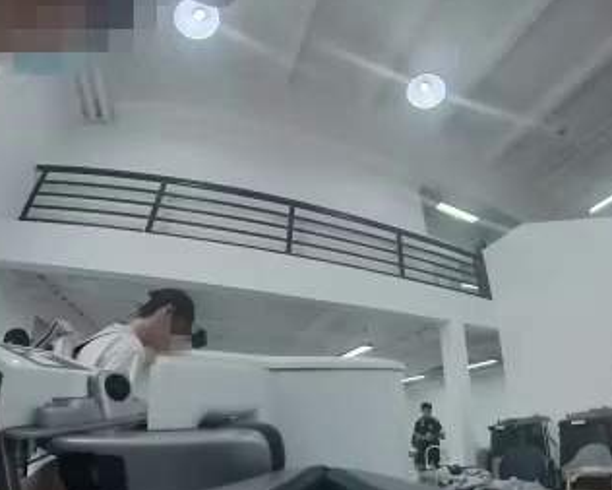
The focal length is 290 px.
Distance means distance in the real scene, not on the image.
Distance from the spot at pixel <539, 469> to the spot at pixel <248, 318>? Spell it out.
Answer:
Eleven feet
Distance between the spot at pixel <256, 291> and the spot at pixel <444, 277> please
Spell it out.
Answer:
Eight feet
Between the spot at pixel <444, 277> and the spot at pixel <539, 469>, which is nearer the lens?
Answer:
The spot at pixel <539, 469>
